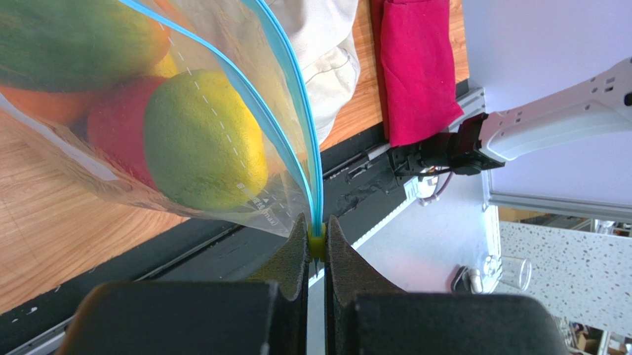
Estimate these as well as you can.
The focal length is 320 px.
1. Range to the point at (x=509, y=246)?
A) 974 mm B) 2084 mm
B) 2084 mm
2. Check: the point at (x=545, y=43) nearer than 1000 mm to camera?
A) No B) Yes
B) Yes
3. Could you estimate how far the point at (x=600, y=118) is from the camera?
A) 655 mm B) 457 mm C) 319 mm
C) 319 mm
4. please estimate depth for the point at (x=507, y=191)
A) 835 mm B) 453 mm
A) 835 mm
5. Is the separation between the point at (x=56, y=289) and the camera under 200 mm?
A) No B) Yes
A) No
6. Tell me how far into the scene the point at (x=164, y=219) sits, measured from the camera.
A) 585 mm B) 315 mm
B) 315 mm
